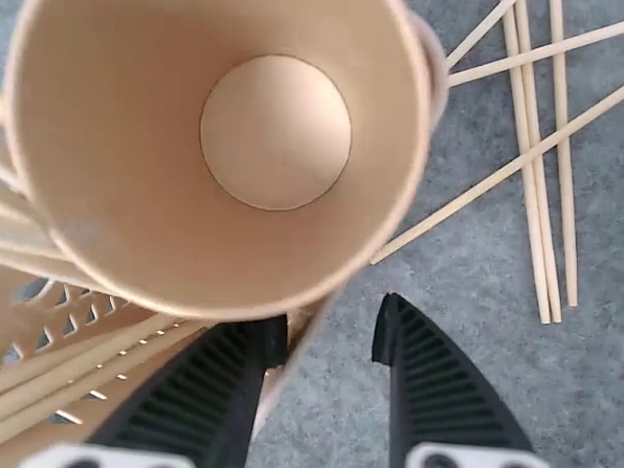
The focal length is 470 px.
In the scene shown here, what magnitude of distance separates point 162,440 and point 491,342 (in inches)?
8.96

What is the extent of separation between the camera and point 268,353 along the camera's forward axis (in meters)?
0.119

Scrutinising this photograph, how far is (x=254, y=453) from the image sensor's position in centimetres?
29.0

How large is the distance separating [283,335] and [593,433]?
0.236 m

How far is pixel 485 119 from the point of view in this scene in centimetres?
25.9

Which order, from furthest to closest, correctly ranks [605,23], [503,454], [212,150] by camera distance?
[605,23], [212,150], [503,454]

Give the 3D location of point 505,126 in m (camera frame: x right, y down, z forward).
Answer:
(0.105, -0.058, 0.258)

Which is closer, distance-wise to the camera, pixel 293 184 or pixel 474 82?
pixel 293 184

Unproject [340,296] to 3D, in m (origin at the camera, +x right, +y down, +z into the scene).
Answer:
(0.017, 0.036, 0.274)

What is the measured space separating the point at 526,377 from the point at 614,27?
0.194 metres

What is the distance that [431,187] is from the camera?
0.868 ft

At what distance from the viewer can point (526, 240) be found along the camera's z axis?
0.860ft

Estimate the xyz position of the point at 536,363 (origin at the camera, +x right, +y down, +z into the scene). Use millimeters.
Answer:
(125, 73, 268)

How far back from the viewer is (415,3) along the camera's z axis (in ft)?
0.846

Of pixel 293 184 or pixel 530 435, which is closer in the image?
pixel 293 184

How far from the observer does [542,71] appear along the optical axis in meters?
0.254

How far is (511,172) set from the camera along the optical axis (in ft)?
0.853

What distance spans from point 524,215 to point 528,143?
0.038 meters

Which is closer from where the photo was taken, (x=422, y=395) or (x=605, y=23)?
(x=422, y=395)

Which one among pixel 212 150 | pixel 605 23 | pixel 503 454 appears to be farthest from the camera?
pixel 605 23

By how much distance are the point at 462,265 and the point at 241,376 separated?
19.3 centimetres

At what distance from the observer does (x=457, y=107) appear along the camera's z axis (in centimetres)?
26.0

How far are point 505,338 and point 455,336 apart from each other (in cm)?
2.7
